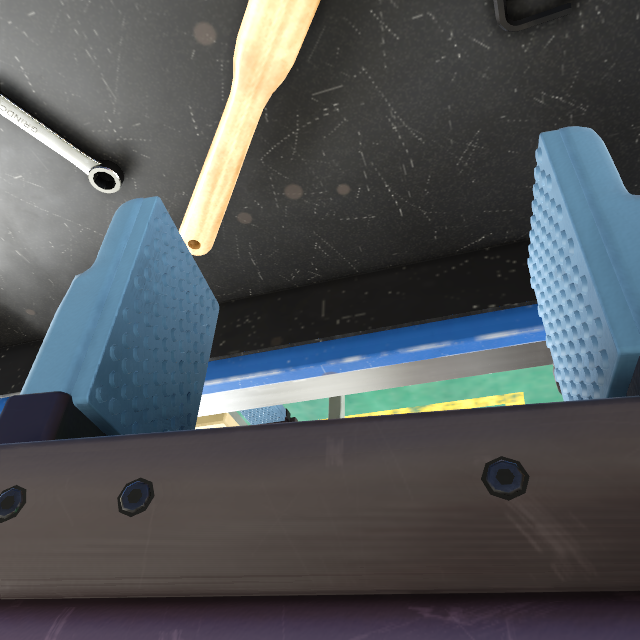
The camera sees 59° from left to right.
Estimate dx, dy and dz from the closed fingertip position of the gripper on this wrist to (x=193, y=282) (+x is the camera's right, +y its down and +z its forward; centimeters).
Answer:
(-3.8, 1.1, 0.6)

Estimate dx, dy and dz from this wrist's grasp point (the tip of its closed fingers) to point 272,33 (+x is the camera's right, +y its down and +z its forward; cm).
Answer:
(-3.0, -11.7, 14.2)

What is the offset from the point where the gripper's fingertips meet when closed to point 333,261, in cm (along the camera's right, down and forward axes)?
(0.3, -2.5, 30.9)

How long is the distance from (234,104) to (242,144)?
2.4cm

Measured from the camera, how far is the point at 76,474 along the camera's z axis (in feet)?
0.24

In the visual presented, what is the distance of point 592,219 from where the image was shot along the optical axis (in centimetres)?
9.0

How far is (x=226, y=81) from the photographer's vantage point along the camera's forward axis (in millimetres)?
329

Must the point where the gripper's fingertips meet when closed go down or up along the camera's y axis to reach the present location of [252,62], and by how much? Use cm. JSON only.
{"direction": "up", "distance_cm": 10.8}

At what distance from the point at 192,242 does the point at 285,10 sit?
16.4 cm

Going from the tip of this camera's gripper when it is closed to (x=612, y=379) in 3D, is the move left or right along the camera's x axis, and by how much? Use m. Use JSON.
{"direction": "right", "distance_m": 0.034}

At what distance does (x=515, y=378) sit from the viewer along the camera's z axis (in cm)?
205.9

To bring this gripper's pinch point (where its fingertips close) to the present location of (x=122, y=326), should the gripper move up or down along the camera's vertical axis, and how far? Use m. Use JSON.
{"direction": "down", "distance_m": 0.021}

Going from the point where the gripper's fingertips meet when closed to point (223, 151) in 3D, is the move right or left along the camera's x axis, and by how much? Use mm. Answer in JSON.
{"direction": "left", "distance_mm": 62}

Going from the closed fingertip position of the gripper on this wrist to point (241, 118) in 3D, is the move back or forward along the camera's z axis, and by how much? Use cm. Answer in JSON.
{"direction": "forward", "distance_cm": 17.7}

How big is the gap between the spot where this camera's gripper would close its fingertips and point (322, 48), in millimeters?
224

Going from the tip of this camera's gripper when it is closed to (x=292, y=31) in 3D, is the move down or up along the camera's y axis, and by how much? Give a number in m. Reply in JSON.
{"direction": "up", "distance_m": 0.118}

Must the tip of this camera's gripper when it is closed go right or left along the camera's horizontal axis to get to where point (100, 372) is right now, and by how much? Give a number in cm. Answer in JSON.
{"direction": "left", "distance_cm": 4.4}

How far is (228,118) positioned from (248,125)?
1.1 centimetres

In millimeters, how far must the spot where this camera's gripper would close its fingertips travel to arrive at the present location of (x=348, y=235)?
291

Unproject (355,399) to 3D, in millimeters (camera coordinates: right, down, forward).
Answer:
(138, 309, 2211)
